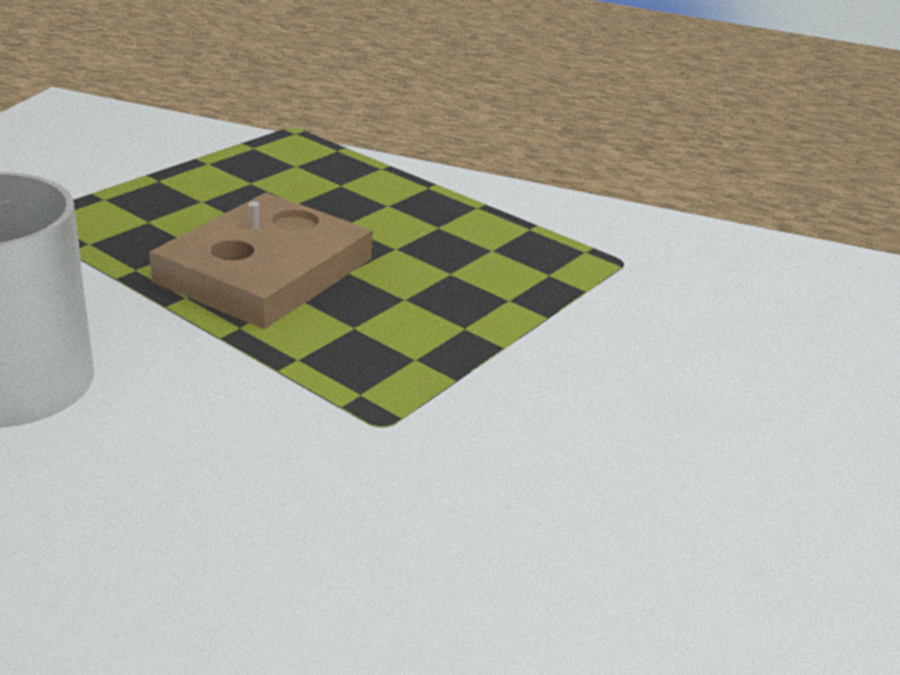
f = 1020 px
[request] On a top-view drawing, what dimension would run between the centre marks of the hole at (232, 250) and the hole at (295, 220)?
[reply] Approximately 5.3 cm
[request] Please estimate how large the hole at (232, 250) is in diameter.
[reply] Approximately 2.5 cm
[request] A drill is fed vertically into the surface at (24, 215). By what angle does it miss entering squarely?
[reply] Approximately 90°
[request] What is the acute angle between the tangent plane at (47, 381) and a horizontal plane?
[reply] Approximately 90°
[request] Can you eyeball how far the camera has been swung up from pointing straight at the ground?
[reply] Approximately 57°
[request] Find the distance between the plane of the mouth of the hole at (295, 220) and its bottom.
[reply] Approximately 0.5 cm
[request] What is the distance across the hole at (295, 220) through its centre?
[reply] Approximately 2.8 cm
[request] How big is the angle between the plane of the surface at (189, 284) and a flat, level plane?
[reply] Approximately 90°
